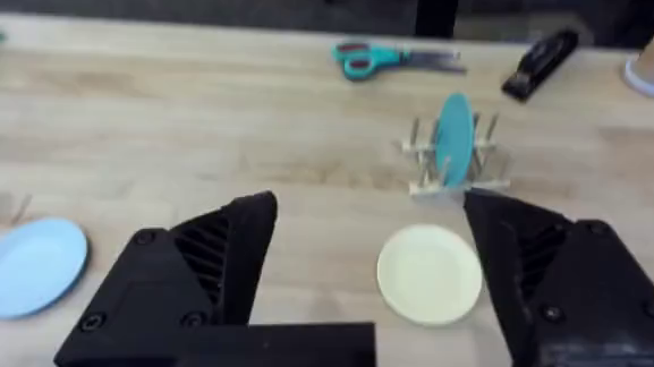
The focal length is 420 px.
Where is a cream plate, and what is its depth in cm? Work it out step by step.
Position in the image: (429, 275)
Opposite edges: (430, 224), (430, 326)
Size in the image = 326 - 224 = 102 px
True size ≈ 11.5 cm
Distance from the camera = focal length × true size / size in the image = 420 × 11.5 / 102 = 47.4 cm
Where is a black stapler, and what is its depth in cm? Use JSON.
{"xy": [542, 62], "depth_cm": 60.0}
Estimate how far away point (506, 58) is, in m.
0.69
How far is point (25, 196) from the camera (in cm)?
51.7
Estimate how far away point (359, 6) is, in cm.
230.1
